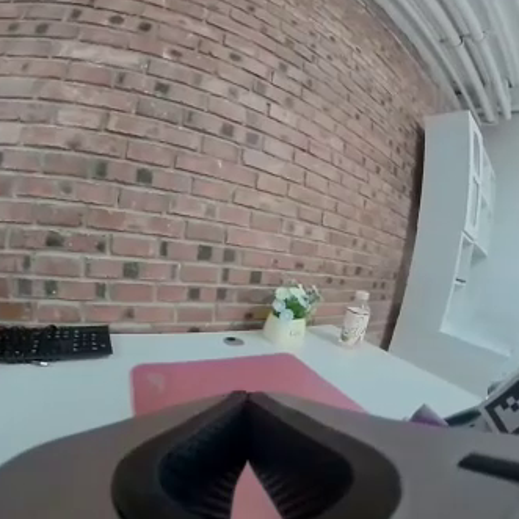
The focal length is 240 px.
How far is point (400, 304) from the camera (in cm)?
133.0
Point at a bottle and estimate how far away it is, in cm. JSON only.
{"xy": [355, 322], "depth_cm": 68.5}
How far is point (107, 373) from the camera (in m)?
0.395
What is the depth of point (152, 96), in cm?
47.9
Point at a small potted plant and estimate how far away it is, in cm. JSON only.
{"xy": [292, 308], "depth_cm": 63.3}
